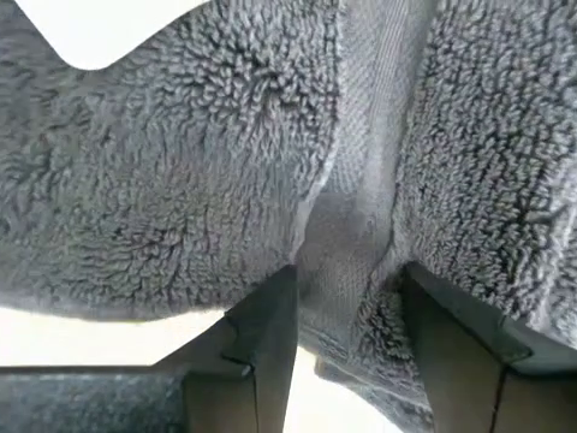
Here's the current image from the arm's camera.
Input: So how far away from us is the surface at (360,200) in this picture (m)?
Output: It's about 0.10 m away.
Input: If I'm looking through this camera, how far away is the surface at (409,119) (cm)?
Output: 10 cm or so.
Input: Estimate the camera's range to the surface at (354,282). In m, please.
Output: 0.11 m.
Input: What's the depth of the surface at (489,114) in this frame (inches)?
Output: Maybe 4 in.
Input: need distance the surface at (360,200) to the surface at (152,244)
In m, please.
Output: approx 0.05 m
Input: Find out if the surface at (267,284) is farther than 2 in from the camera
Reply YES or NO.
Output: YES.
